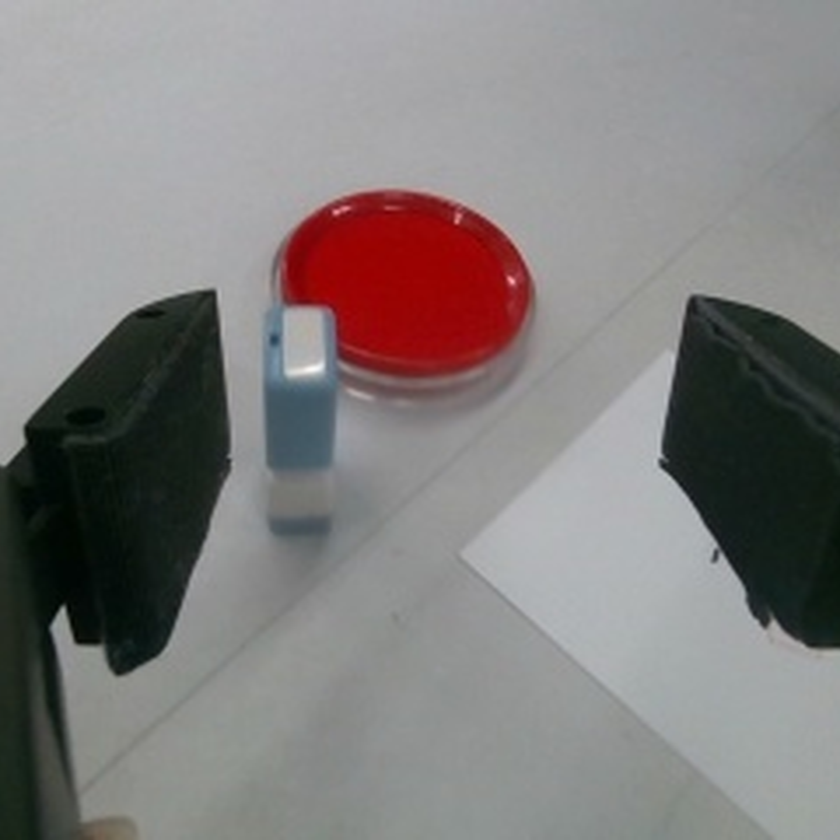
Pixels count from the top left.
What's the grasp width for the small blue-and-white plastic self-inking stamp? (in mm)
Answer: Around 14 mm across.
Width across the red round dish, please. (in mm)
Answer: Around 75 mm, I'd say.
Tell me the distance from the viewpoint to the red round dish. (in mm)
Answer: Roughly 235 mm from the viewpoint.
